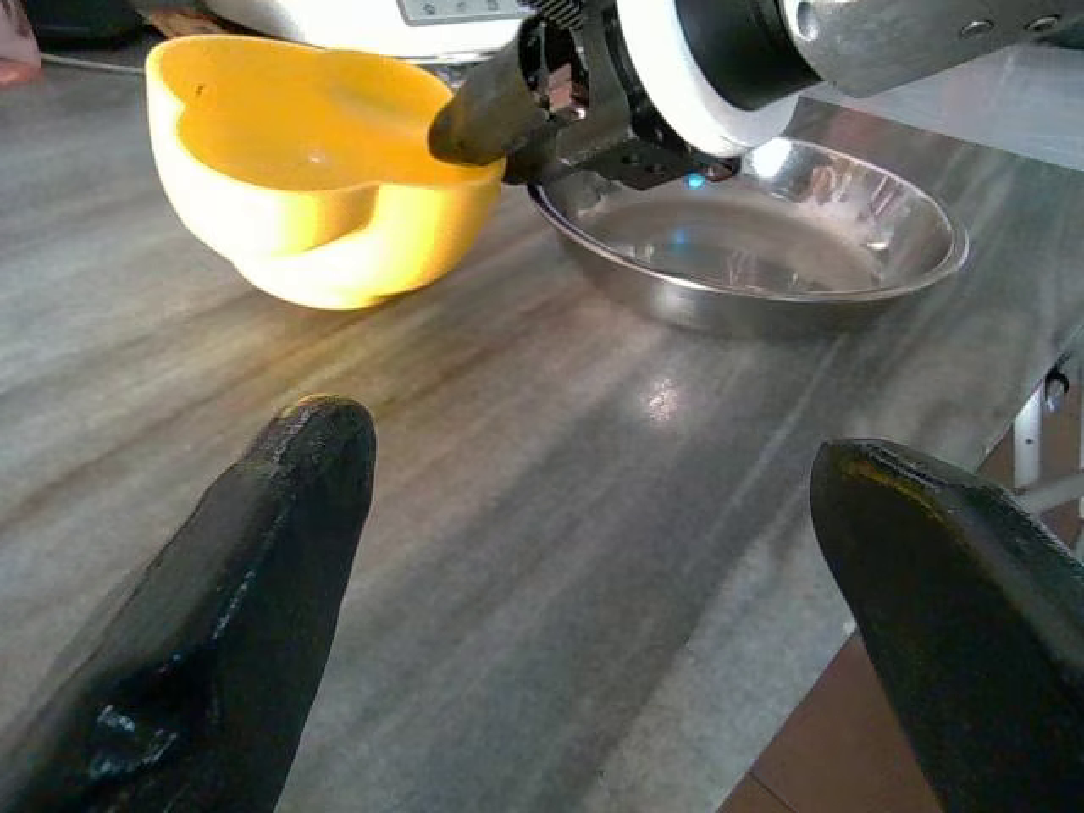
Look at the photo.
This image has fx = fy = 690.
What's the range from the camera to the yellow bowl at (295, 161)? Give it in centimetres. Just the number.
24.4
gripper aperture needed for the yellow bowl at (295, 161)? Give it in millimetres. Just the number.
99
